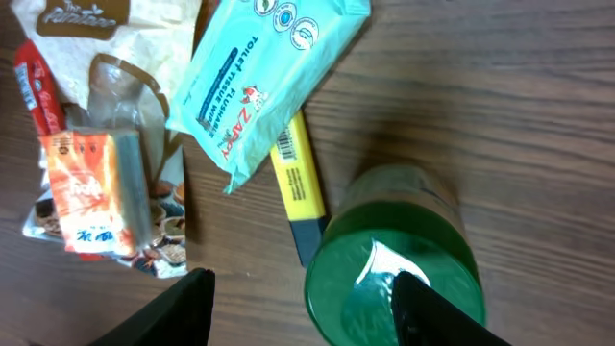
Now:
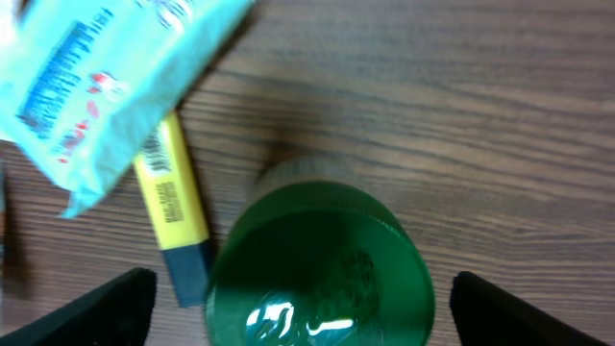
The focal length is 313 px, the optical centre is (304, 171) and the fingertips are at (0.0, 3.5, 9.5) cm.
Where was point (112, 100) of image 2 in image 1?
[257, 108]
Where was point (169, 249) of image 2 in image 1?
[294, 221]
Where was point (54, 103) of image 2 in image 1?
[219, 110]
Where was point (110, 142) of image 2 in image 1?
[255, 139]
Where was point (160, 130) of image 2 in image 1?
[290, 126]
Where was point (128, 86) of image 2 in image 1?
[268, 97]
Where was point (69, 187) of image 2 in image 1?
[228, 170]
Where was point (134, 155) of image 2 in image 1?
[271, 146]
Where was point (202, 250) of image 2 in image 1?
[319, 224]
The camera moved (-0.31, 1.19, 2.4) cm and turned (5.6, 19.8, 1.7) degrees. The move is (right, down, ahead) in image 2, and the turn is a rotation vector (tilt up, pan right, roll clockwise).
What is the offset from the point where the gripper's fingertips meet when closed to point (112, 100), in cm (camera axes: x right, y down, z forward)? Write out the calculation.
Same point in image 1: (257, 108)
Lens distortion: small
Corrected for the turn = (257, 108) rotated by (-5.6, -19.8, -1.7) degrees = (135, 137)
Shift in y = 137 − 100 = 37 px
Pixels from centre = 137 − 171 = -34 px
Depth = (focal length × move down − pixels from centre × move ahead) ÷ shift = (313 × 1.19 − (-34) × 2.4) ÷ 37 = (372.47 − (-81.6)) ÷ 37 = 454.07 ÷ 37 = 12.3 cm
Right of the camera = (x − centre x) × depth ÷ focal length = (112 − 304) × 12.3 ÷ 313 = -7.5 cm
Down from the camera = (y − centre y) × depth ÷ focal length = (100 − 171) × 12.3 ÷ 313 = -2.8 cm
Offset = (right, down, depth) − fingertips = (-7.5, -2.8, 12.3) − (0.0, 3.5, 9.5) = (-7.5, -6.3, 2.8) cm
Would the fingertips close on that exact spot? no
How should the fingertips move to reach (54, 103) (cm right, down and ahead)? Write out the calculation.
Same point in image 1: (219, 110)
Lens distortion: small
Corrected for the turn = (219, 110) rotated by (-5.6, -19.8, -1.7) degrees = (86, 138)
Shift in y = 138 − 103 = 35 px
Pixels from centre = 138 − 171 = -33 px
Depth = (focal length × move down − pixels from centre × move ahead) ÷ shift = (313 × 1.19 − (-33) × 2.4) ÷ 35 = (372.47 − (-79.2)) ÷ 35 = 451.67 ÷ 35 = 12.9 cm
Right of the camera ≈ -10.5 cm
Down from the camera ≈ -2.9 cm
Offset = (right, down, depth) − fingertips = (-10.5, -2.9, 12.9) − (0.0, 3.5, 9.5) = (-10.5, -6.4, 3.4) cm
Would the fingertips close on that exact spot? no
